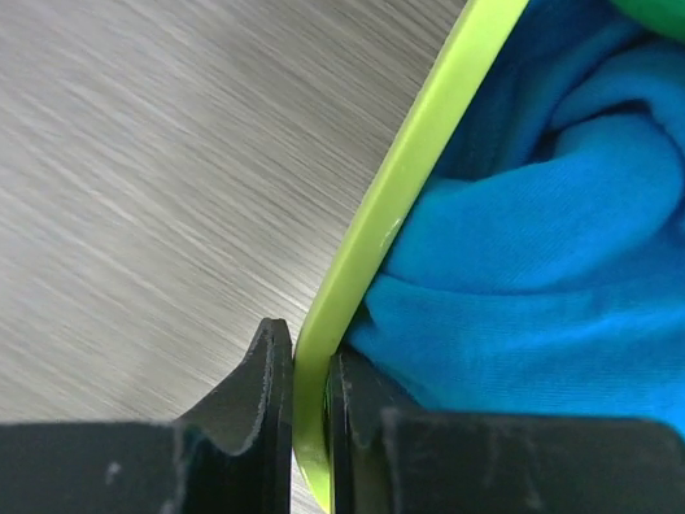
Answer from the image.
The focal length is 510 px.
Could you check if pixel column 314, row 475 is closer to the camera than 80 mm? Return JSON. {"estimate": false}
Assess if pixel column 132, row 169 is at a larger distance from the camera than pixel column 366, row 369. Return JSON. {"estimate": true}
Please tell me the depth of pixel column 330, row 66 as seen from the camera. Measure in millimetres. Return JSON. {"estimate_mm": 200}
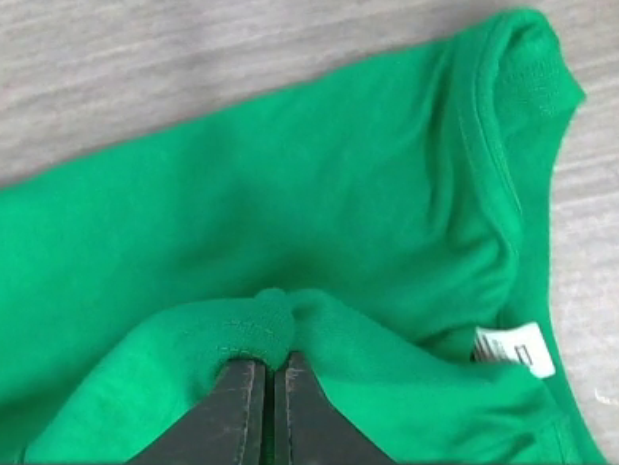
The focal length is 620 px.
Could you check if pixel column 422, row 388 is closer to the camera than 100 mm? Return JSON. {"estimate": false}
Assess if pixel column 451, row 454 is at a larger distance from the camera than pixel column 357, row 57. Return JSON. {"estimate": false}
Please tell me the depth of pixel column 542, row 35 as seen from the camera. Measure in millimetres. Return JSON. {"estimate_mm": 196}
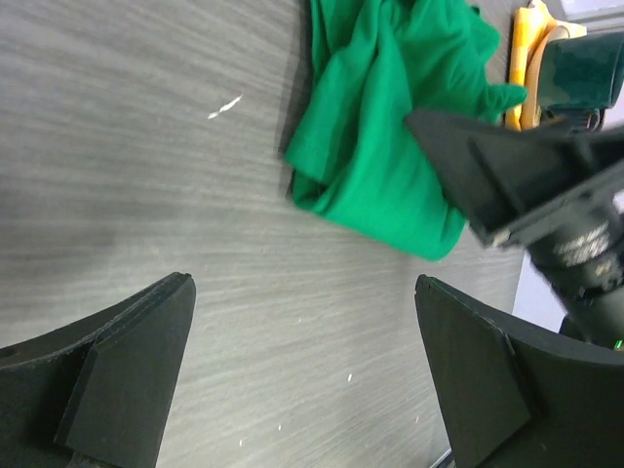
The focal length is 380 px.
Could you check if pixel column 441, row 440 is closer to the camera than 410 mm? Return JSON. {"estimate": false}
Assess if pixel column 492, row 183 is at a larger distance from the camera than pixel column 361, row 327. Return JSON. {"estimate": false}
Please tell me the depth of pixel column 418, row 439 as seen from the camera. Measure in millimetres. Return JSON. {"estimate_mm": 469}
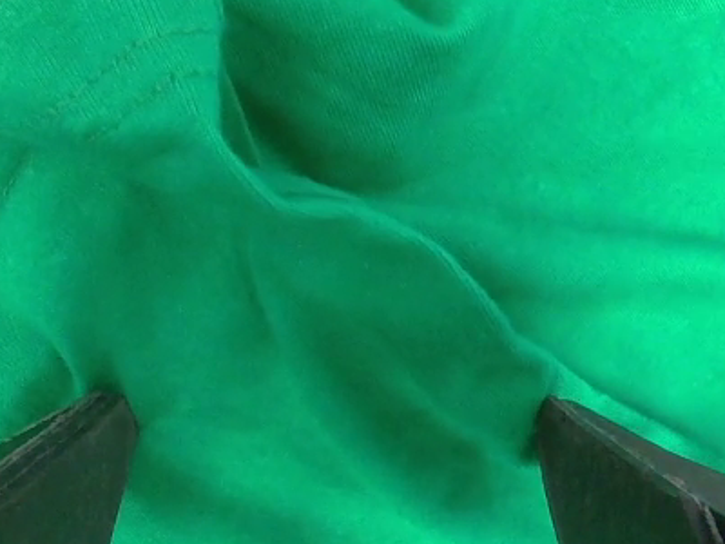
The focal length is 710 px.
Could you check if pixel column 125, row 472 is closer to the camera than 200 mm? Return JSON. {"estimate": true}
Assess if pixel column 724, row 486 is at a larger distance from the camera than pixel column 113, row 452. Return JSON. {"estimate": false}
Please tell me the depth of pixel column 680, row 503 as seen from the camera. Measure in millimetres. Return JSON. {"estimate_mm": 89}
